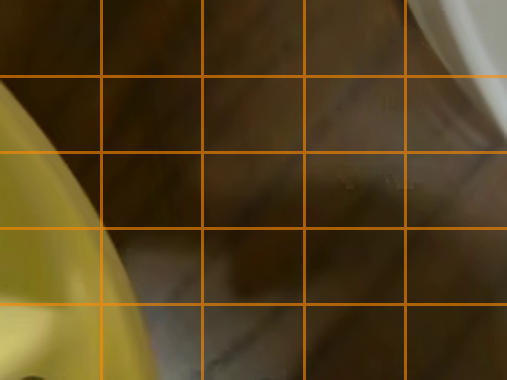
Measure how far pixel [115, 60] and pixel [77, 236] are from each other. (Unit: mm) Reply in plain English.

The distance from pixel [115, 60] to pixel [77, 236] is 28 millimetres.

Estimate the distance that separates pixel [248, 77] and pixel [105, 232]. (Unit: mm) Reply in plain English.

Measured point to point, pixel [248, 77] and pixel [105, 232] are 33 millimetres apart.

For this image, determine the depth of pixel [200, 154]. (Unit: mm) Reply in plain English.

Pixel [200, 154] appears at a camera distance of 108 millimetres.

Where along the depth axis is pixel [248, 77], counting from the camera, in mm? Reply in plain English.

Pixel [248, 77] sits 106 millimetres from the camera.

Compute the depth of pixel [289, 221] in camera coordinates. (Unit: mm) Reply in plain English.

Pixel [289, 221] is at a depth of 112 millimetres.

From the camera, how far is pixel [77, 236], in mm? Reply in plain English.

The scene depth at pixel [77, 236] is 103 millimetres.

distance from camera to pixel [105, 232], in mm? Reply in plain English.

From where the picture was taken, pixel [105, 232] is about 108 millimetres away.

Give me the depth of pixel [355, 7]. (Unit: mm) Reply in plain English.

In camera coordinates, pixel [355, 7] has a depth of 106 millimetres.

